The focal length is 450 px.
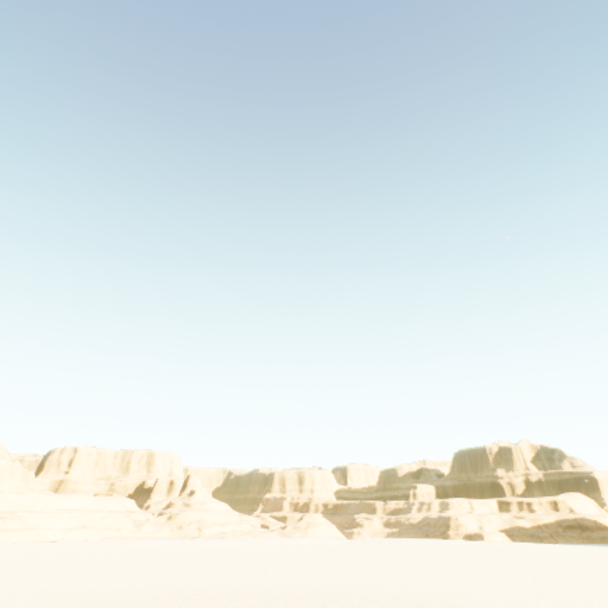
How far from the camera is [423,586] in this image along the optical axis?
32.1 m

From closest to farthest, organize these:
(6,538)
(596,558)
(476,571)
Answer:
1. (476,571)
2. (596,558)
3. (6,538)

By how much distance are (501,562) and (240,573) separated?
31.2 m

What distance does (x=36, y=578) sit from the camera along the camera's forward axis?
32.5 meters

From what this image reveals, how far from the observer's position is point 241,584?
3105 cm

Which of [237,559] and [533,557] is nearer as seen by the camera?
[237,559]

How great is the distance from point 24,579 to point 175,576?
10992 mm

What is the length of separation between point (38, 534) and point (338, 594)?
6889 centimetres

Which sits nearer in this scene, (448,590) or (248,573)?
(448,590)

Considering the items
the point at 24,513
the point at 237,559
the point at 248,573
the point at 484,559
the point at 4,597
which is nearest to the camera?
the point at 4,597

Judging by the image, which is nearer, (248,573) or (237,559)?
(248,573)

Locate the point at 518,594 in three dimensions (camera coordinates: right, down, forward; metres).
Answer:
(13.42, 18.65, 29.25)

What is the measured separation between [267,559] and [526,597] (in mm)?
30364

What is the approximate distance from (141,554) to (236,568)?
68.8ft

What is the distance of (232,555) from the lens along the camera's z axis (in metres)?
54.9

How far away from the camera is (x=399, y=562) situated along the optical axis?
1941 inches

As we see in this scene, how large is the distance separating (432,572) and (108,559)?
3382 cm

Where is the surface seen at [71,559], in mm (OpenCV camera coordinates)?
(-25432, 27988, 46543)

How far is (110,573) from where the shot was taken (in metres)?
35.7

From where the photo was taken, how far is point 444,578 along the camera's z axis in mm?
36893

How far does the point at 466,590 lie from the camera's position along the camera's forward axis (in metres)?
30.6

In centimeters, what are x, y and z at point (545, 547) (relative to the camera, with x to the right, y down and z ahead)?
(3869, 3983, 7490)

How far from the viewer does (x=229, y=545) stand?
71.9 meters
